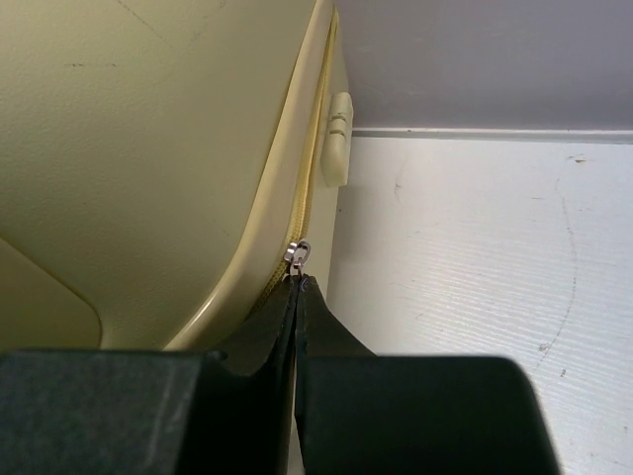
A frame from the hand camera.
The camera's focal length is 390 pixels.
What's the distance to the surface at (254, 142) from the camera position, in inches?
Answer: 5.3in.
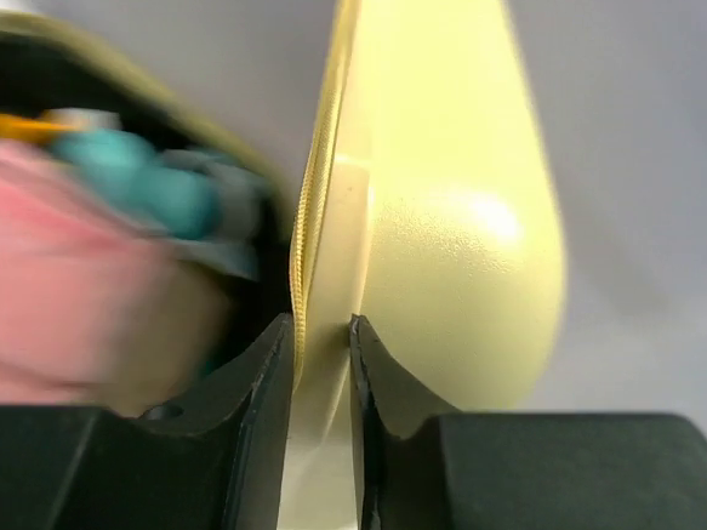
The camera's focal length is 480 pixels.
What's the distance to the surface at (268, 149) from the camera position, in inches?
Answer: 26.1in.
